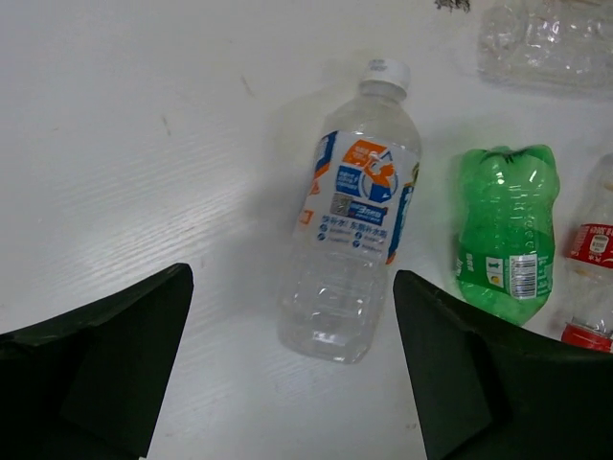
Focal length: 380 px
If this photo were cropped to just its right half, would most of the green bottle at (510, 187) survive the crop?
Yes
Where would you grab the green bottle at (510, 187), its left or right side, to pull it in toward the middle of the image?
Left
